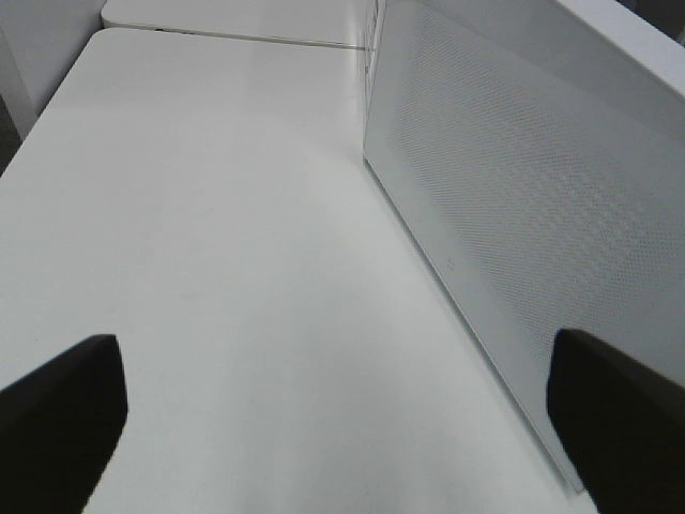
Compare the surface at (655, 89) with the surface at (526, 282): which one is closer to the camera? the surface at (655, 89)
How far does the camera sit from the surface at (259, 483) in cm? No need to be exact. 33cm
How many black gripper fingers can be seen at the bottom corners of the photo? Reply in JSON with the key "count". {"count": 2}
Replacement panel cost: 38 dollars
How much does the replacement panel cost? The replacement panel costs 38 dollars.
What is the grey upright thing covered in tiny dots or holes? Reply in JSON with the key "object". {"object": "perforated panel"}
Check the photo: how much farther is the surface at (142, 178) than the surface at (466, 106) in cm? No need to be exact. 16cm
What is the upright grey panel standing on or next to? The upright grey panel stands along the right side of the flat white surface.
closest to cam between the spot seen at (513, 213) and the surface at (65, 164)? the spot seen at (513, 213)
